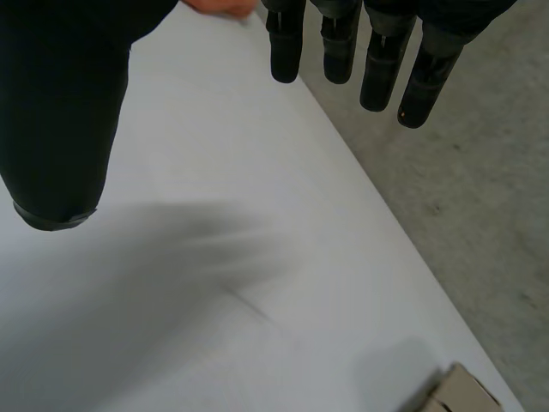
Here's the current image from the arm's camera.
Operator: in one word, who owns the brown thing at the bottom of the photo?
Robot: unknown
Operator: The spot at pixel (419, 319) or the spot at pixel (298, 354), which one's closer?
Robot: The spot at pixel (298, 354)
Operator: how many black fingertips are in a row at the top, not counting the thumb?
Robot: four fingertips
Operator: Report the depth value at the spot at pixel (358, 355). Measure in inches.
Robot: About 12.3 in
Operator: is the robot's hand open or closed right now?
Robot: the hand is open, with the thumb well apart from the fingers.
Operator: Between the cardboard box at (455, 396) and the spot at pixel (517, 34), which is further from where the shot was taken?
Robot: The spot at pixel (517, 34)
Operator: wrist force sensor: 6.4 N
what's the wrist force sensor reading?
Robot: the wrist force sensor reads 6.4 N.
